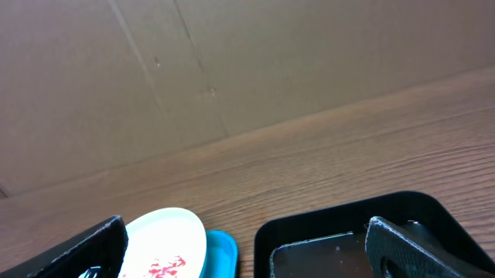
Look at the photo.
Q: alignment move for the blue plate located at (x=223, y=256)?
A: 2.9 cm left and 19.6 cm down, roughly.
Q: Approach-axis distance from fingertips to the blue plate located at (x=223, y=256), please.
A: The blue plate located at (x=223, y=256): 15.2 cm.
